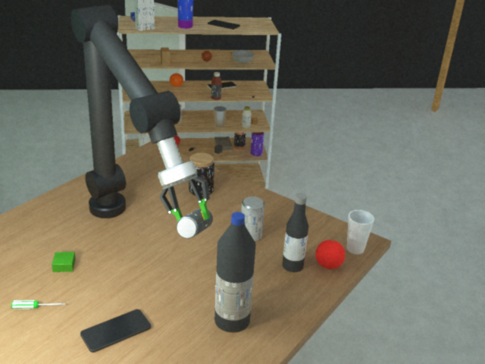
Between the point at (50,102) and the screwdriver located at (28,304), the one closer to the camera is the screwdriver located at (28,304).
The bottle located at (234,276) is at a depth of 1.35 m.
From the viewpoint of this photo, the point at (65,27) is 4.35 m away.
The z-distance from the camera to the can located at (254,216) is 1.71 m.
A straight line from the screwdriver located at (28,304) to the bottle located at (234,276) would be 0.53 m long.
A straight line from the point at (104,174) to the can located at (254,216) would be 0.46 m long.
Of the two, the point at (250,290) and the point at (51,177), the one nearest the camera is the point at (250,290).
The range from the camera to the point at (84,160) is 3.66 m.
